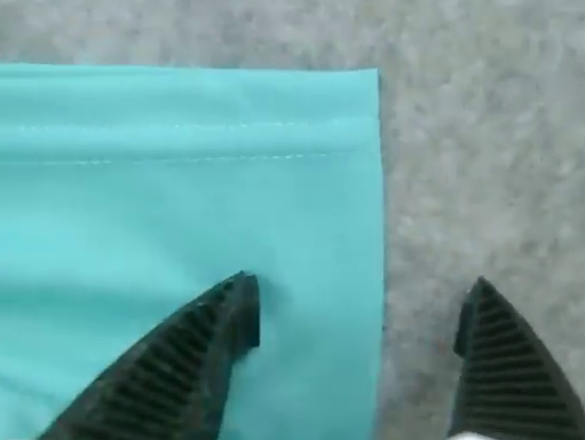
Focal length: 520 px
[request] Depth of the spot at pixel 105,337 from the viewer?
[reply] approx. 11.7 cm
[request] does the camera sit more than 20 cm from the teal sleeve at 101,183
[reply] no
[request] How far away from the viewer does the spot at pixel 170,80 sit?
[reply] approx. 10.7 cm
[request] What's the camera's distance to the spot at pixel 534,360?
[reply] approx. 9.6 cm
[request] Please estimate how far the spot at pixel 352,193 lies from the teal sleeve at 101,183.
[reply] approx. 5.4 cm
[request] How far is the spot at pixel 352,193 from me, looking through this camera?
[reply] approx. 11.7 cm
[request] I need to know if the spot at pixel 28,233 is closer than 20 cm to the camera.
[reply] yes
